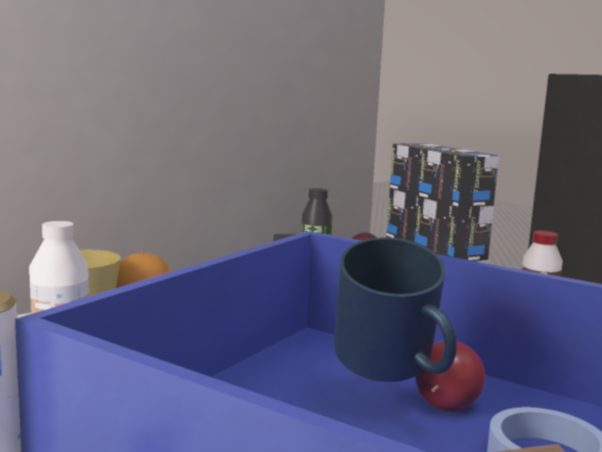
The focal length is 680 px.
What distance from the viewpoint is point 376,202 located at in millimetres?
5661

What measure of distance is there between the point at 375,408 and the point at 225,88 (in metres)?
0.576

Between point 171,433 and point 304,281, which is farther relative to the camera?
point 304,281

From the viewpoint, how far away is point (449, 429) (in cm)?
60.0

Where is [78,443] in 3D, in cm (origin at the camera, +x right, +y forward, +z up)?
(-15.6, 47.6, -15.2)

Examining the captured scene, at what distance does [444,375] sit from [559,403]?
139mm

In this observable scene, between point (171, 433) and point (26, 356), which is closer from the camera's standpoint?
point (171, 433)

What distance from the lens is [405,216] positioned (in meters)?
1.005

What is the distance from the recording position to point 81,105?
35.46 inches

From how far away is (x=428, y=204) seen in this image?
955 mm

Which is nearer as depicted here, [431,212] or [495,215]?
[431,212]

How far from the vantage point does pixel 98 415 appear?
1.508ft

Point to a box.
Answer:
(443, 199)

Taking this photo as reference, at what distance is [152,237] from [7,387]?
0.517m

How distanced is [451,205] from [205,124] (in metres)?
0.382

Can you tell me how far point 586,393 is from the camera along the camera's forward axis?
66.3cm

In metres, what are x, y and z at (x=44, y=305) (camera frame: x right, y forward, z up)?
(-0.259, 0.686, -0.080)

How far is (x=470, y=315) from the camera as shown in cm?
71.6
